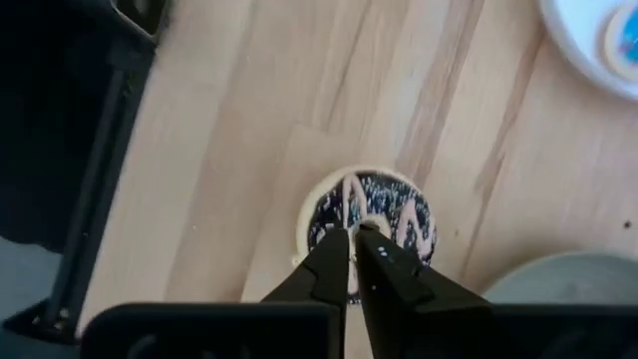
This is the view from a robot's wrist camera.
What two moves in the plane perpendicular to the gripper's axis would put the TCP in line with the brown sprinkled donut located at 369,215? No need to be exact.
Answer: 2 cm to the right, 3 cm down
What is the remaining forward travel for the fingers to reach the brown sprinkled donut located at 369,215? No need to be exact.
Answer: 7 cm
